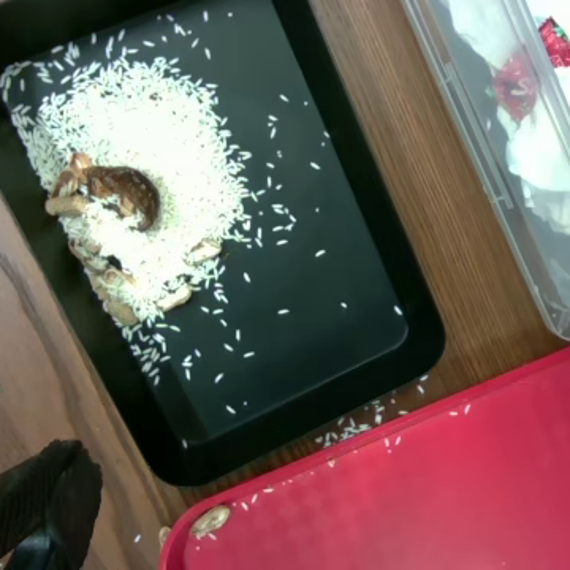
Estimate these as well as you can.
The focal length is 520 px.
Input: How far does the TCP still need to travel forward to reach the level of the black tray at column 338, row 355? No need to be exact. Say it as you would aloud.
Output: twenty-one centimetres
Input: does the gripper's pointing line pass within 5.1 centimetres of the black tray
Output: no
